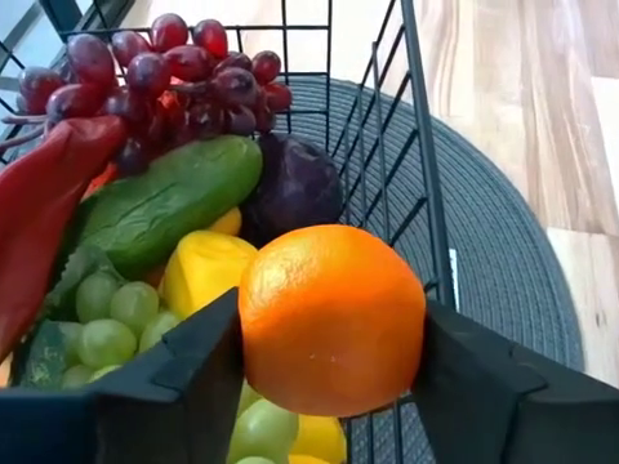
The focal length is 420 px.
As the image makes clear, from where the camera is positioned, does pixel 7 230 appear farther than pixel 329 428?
No

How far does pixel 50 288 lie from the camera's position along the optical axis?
0.145 metres

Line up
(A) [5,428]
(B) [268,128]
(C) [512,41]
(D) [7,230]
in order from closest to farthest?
(A) [5,428]
(D) [7,230]
(B) [268,128]
(C) [512,41]

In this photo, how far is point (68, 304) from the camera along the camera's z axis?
146mm

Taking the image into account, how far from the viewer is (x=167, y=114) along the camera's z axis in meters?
0.185

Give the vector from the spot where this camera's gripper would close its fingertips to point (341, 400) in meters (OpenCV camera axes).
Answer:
(0.001, 0.014, -0.025)

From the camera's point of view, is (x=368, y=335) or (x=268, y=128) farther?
(x=268, y=128)

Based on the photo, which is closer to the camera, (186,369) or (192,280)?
(186,369)

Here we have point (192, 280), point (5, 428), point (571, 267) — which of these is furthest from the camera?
point (571, 267)

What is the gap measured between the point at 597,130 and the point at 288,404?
1.054ft

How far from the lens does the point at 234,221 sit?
8.04 inches

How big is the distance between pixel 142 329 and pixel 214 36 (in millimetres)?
136

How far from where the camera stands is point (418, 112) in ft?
0.486

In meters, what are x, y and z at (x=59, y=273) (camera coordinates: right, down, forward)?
(-0.092, 0.015, 0.149)

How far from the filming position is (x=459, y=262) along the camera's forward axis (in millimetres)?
255

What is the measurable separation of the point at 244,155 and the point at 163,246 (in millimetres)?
58

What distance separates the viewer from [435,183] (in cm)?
13.1

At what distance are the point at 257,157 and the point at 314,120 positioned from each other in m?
0.125

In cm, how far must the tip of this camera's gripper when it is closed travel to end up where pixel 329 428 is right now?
7.8

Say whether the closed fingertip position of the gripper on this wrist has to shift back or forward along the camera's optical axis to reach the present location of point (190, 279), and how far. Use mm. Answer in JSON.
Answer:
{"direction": "forward", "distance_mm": 50}

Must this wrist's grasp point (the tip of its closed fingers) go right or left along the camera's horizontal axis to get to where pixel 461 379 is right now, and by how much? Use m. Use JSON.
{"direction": "right", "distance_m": 0.021}

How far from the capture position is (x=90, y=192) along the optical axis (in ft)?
0.569

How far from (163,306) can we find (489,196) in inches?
8.57

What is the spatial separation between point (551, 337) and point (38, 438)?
0.834 feet

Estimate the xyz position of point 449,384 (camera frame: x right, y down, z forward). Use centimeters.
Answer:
(2.6, 2.9, 7.9)

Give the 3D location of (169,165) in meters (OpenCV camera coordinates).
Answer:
(-0.064, -0.030, 0.187)

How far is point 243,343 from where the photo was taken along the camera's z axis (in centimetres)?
8.7
